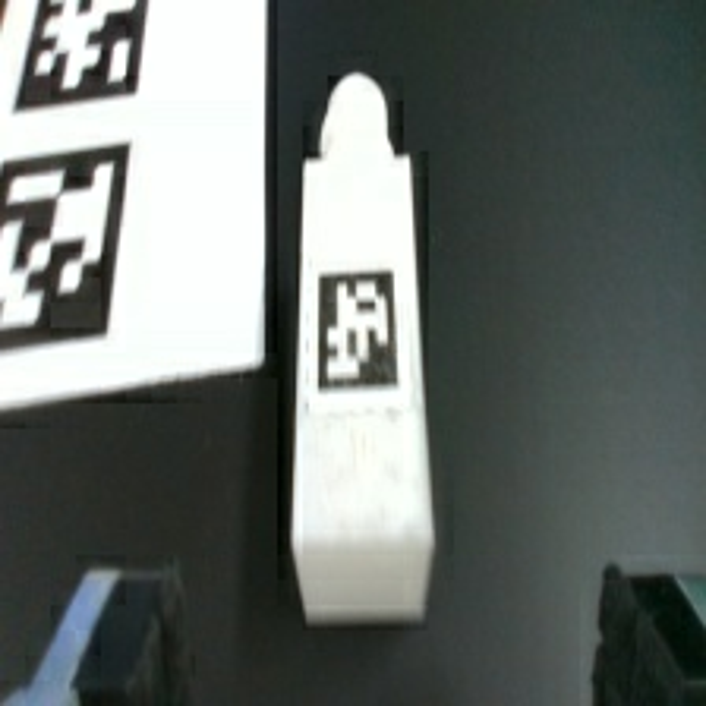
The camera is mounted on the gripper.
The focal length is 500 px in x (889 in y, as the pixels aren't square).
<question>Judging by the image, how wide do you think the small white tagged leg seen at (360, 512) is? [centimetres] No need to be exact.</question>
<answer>I'd put it at 3 cm.</answer>
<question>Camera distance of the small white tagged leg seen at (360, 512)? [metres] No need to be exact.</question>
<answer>0.11 m or so.</answer>
